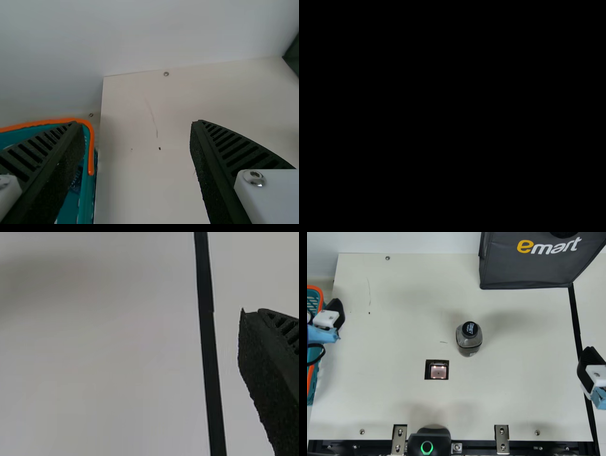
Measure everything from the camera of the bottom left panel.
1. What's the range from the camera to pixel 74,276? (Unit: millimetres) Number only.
473
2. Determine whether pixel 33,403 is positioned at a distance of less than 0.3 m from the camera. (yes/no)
No.
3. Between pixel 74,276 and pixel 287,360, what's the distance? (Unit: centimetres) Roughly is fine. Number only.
41
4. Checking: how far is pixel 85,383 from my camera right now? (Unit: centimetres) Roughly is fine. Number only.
43
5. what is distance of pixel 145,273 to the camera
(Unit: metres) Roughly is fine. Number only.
0.48
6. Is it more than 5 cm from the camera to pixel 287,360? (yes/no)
Yes.
